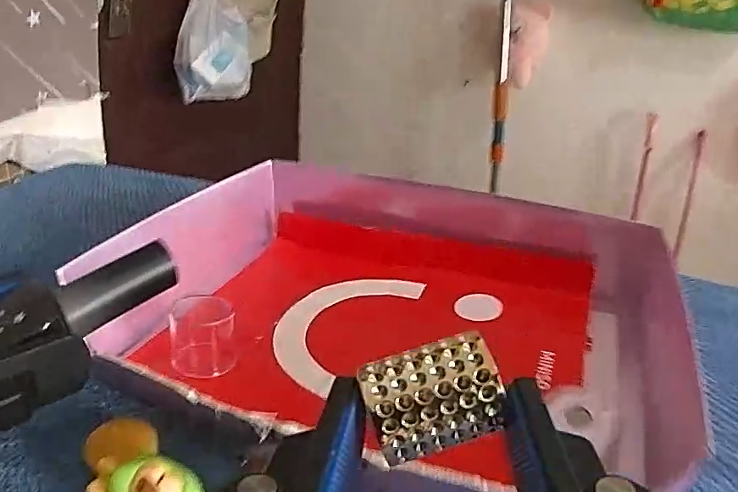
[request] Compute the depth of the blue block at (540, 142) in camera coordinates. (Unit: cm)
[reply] not visible
[request] gold studded block visible?
[reply] yes
[request] Find the pink cardboard box and give the pixel.
[reply] (672, 340)
